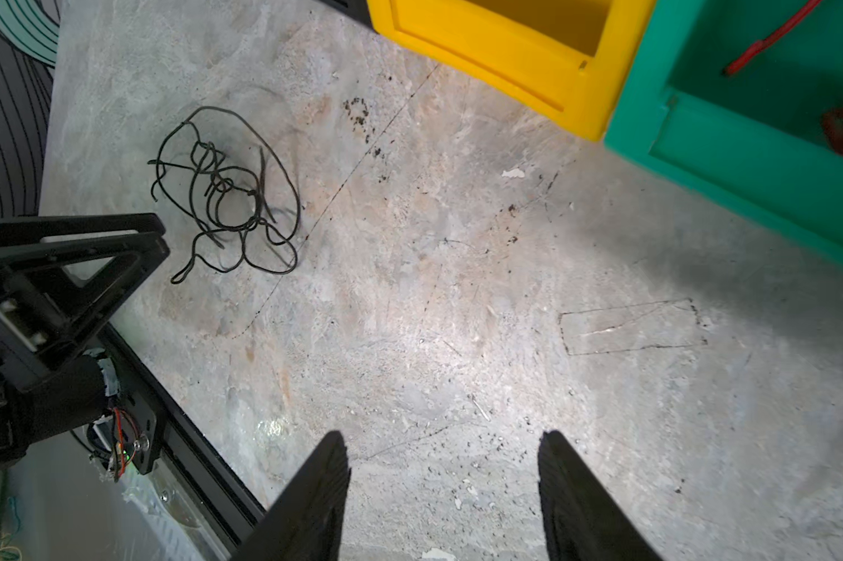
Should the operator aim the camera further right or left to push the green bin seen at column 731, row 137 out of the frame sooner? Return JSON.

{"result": "left"}

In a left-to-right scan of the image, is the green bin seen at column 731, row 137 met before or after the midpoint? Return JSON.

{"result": "after"}

